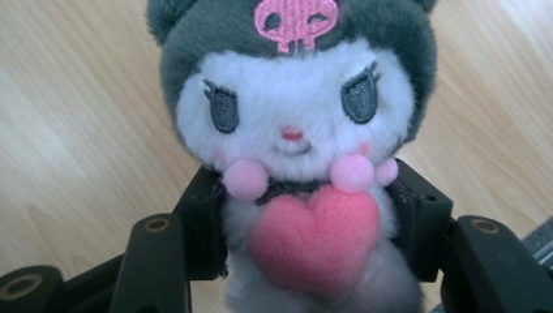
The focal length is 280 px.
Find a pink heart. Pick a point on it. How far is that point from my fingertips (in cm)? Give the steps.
Where the fingertips would meet: pixel (298, 172), depth ≈ 11.2 cm
Pink heart: pixel (313, 238), depth ≈ 6.5 cm
Forward = object depth - fingertip depth = 6.5 - 11.2 = -4.7 cm
Right of the fingertips ≈ 0.0 cm
Down from the fingertips ≈ 1.2 cm
Straight-line distance = √(forward² + right² + down²) = √((-4.7)² + 0.0² + 1.2²) = 4.9 cm
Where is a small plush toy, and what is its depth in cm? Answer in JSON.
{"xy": [298, 76], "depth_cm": 6.4}
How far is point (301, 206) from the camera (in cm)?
7.0
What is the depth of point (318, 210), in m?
0.068
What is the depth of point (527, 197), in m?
0.265
